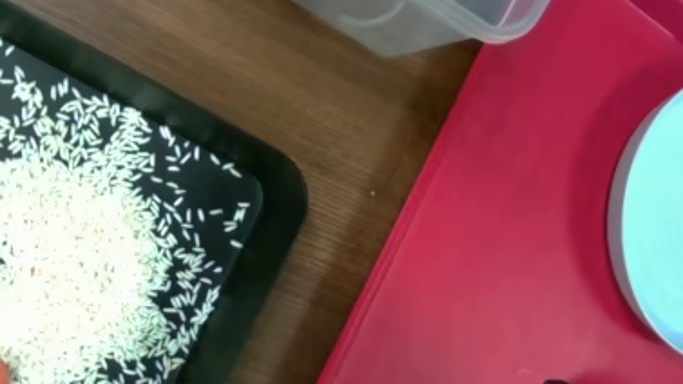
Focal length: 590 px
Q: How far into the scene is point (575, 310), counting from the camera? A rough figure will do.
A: 38 cm.
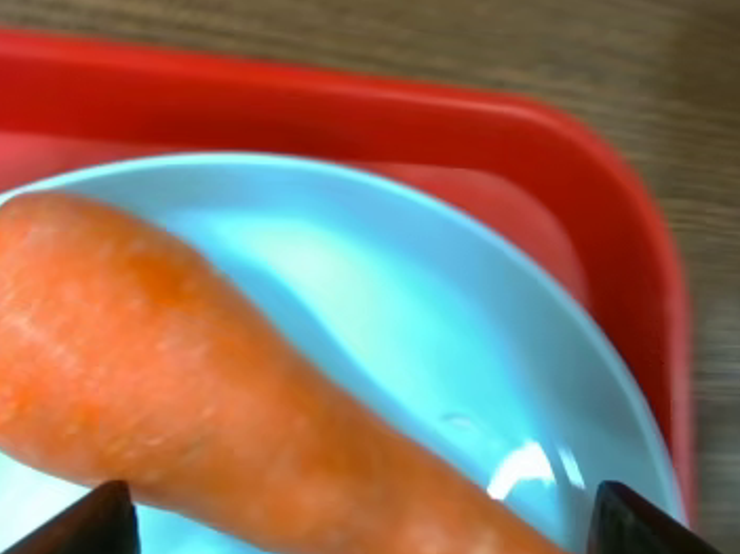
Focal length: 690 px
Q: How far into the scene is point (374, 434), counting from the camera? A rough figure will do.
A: 11 cm.
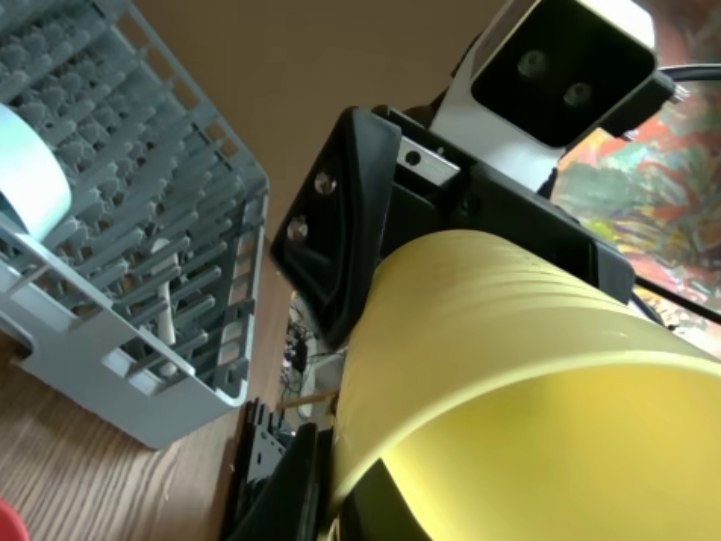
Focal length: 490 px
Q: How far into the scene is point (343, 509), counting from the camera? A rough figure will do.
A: 7 cm.
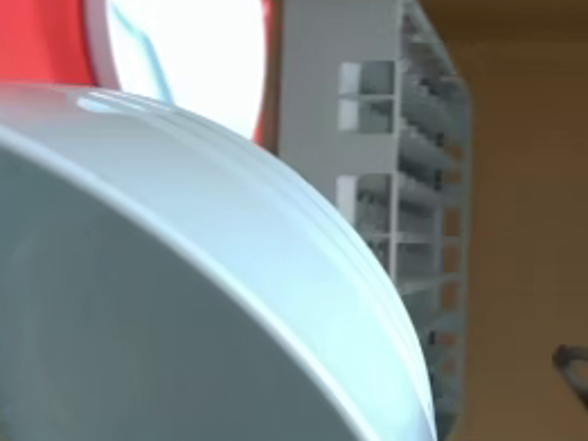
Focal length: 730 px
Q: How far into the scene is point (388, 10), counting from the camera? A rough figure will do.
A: 60 cm.
